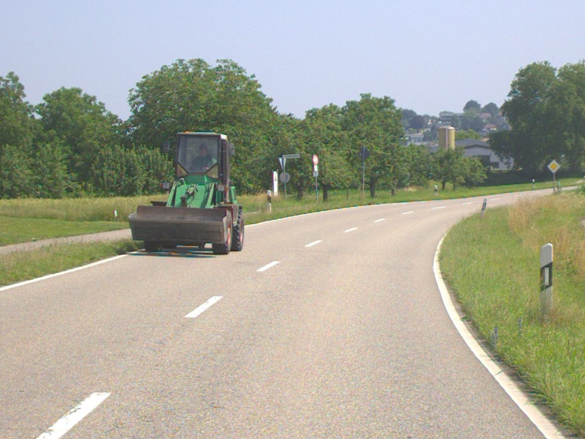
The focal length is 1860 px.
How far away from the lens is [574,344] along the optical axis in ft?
54.3

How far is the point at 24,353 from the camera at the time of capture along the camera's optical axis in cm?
1689

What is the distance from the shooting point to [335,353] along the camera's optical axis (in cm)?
1776

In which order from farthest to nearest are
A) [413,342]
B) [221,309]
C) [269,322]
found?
[221,309], [269,322], [413,342]

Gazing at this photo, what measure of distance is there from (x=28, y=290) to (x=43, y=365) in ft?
32.8

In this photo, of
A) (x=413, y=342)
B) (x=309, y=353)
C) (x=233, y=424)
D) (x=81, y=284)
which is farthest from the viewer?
(x=81, y=284)

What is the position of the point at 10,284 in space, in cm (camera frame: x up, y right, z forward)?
(-91, -395, 2622)

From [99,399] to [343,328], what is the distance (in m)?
7.46

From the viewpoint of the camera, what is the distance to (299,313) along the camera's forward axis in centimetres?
2289

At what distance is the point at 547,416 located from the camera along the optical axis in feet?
43.1

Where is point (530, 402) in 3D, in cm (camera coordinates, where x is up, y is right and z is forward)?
(-137, 180, 1403)

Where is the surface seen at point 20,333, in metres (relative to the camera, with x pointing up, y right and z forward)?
(-1.14, -2.72, 18.73)

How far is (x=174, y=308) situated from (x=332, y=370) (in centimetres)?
718

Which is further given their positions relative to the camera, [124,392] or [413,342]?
[413,342]

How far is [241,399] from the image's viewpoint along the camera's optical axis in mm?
13842

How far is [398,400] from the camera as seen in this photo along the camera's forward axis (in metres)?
14.0

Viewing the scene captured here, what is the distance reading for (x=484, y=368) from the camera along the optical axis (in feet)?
54.7

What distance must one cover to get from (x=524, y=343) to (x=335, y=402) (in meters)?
4.01

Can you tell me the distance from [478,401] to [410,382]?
52.4 inches

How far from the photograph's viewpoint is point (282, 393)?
47.3 feet

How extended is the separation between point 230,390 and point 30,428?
109 inches

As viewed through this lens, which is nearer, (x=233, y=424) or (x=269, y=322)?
(x=233, y=424)

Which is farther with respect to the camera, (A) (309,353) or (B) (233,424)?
(A) (309,353)
